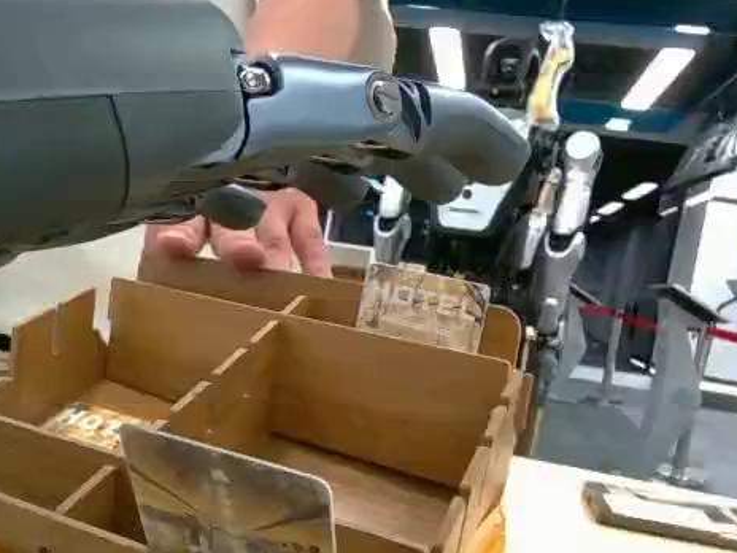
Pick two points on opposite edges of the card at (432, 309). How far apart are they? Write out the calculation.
Real span ≈ 5.4 cm
Endpoints: (363, 294), (482, 320)
Span in pixels = √((482 - 363)² + (320 - 294)²) = 122 px
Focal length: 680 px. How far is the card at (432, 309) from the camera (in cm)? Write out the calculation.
Distance = focal length × real span / span in pixels = 680 × 5.4 / 122 = 30.1 cm
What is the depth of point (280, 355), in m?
0.294
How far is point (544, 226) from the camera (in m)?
1.943
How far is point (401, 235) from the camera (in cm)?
217.2
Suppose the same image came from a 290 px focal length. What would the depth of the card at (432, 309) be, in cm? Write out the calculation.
Distance = focal length × real span / span in pixels = 290 × 5.4 / 122 = 12.8 cm
